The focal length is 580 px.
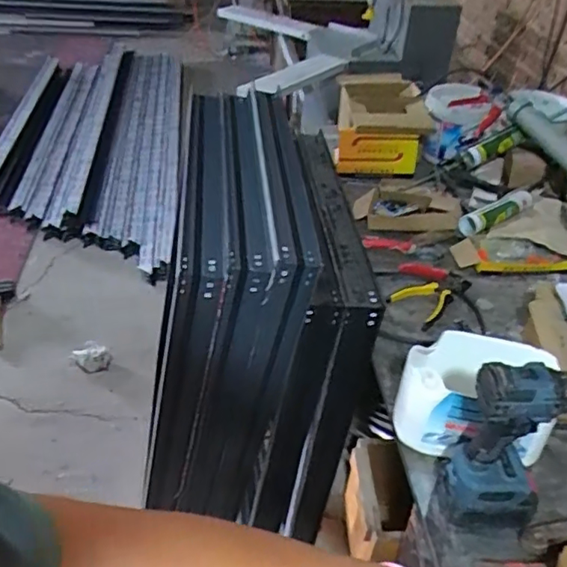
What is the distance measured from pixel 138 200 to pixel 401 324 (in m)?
1.941

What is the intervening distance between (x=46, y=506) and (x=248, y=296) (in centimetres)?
57.4

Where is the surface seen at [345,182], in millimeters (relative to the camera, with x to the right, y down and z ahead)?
(155, -252, 1434)

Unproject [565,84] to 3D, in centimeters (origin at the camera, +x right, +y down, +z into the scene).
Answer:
(93.0, -65.6, 189.9)

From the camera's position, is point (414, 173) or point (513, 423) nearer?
point (513, 423)

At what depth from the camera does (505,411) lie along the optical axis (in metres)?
0.620

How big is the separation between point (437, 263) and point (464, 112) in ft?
1.666

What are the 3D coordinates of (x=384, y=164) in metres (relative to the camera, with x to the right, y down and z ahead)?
(0.256, -0.302, 1.457)

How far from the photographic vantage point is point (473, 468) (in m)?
0.707

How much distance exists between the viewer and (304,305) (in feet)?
3.053

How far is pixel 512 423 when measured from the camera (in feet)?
2.127

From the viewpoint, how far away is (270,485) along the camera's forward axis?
1.120 metres

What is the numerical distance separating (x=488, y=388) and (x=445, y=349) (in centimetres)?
20.1

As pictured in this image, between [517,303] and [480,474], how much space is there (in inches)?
20.47

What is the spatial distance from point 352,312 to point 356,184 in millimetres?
585

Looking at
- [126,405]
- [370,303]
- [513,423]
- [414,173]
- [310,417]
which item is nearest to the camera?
[513,423]

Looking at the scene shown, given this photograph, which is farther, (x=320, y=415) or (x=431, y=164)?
(x=431, y=164)

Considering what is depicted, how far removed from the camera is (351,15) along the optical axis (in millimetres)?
2472

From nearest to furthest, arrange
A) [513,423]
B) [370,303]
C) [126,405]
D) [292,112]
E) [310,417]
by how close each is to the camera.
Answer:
[513,423], [370,303], [310,417], [126,405], [292,112]

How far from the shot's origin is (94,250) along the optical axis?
240.7 cm

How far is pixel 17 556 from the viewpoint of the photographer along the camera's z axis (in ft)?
0.901

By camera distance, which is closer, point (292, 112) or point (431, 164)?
point (431, 164)

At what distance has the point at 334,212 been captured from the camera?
3.982 feet
